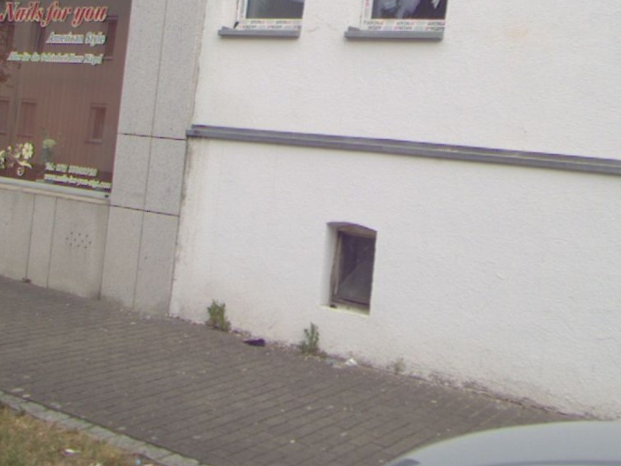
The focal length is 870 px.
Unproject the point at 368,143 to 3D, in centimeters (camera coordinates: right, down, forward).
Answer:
(44, -66, 661)

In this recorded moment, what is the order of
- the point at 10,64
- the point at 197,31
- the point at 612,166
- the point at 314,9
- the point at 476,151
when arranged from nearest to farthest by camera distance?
the point at 612,166
the point at 476,151
the point at 314,9
the point at 197,31
the point at 10,64

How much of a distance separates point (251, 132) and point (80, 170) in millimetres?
2248

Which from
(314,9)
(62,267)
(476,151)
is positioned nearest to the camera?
(476,151)

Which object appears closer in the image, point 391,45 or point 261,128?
point 391,45

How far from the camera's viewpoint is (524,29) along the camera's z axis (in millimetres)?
5996

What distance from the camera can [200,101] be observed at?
7486 millimetres

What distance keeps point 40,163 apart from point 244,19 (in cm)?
276

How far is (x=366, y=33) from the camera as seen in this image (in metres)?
6.82

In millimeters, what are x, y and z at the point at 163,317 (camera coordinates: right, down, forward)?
(-1263, 688, 7544)

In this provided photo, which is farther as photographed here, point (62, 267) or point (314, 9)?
point (62, 267)

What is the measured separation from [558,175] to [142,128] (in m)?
3.71

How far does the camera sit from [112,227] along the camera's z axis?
7894mm

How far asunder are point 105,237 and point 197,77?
1.66 meters

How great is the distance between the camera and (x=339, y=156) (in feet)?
22.0

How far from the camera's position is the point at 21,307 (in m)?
7.50

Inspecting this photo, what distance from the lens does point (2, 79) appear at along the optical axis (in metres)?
9.44

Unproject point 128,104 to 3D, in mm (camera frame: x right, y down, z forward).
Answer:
(-1639, -1118, 7798)

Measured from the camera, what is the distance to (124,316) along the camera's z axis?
7562 mm

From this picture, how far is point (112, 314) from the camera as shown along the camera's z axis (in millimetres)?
7543

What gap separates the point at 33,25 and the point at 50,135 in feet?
3.56

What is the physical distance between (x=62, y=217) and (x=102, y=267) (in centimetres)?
70

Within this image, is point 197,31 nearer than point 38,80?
Yes
